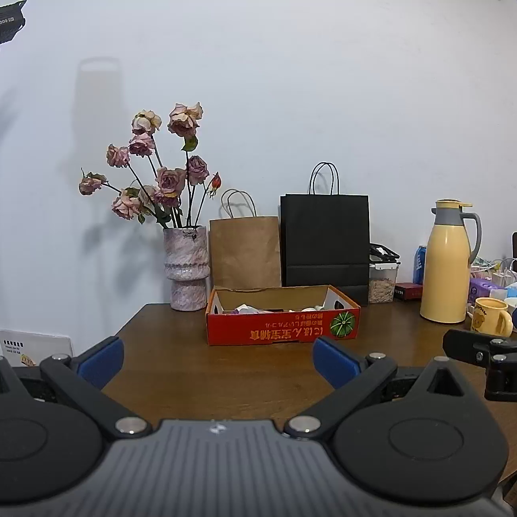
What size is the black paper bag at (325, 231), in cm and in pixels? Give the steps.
Real span ≈ 25.9 cm
Edge pixels: (325, 194), (325, 284)
Span in pixels = 284 − 194 = 90 px
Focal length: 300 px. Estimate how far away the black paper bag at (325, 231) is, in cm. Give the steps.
Depth = focal length × real span / span in pixels = 300 × 25.9 / 90 = 86.3 cm
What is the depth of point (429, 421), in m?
0.05
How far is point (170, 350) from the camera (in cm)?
60.1
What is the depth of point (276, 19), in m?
0.80
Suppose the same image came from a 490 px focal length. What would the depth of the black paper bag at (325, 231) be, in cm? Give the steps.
Depth = focal length × real span / span in pixels = 490 × 25.9 / 90 = 141.0 cm
